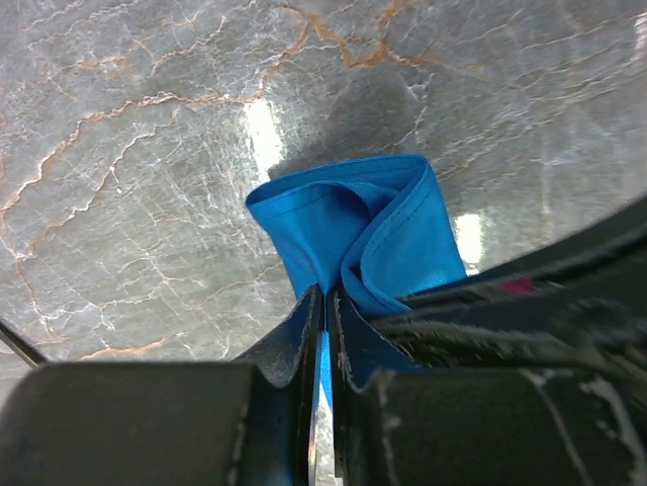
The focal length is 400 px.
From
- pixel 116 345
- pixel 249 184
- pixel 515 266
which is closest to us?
pixel 515 266

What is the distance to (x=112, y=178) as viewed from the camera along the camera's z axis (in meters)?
0.169

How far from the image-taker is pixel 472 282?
3.86 inches

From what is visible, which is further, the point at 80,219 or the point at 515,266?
the point at 80,219

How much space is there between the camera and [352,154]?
0.523 feet

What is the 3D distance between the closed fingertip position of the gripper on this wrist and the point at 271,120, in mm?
71

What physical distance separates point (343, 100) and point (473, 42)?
0.051m

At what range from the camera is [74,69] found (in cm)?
15.1

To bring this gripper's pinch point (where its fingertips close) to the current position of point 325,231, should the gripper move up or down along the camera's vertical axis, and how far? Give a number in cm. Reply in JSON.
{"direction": "up", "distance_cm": 2.3}

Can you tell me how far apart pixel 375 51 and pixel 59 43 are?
0.388 ft

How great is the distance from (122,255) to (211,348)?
64 millimetres

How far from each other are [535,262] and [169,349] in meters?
0.184

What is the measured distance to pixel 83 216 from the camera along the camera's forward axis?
0.580 feet

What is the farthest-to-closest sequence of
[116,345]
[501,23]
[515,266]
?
[116,345], [501,23], [515,266]

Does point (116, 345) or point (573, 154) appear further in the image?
point (116, 345)

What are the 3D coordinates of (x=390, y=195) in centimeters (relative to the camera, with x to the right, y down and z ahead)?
(2.2, -1.7, 14.3)

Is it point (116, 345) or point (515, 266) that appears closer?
point (515, 266)

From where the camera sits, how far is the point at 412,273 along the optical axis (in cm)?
13.9

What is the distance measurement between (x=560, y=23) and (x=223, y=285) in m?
0.170

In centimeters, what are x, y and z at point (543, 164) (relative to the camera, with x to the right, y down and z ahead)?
(8.5, -3.2, 15.7)

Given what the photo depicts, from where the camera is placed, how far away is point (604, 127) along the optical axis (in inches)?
5.90

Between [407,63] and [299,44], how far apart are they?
0.131 feet

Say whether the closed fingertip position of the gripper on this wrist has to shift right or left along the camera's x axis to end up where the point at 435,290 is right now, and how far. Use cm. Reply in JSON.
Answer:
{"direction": "right", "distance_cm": 3.0}

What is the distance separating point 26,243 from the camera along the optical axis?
18.4 centimetres

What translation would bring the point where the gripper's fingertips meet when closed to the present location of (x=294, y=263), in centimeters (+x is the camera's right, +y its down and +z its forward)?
(-1.2, -1.1, 0.8)

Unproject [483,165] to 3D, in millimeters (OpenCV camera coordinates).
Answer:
(62, -32, 158)

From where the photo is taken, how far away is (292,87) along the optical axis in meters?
0.150
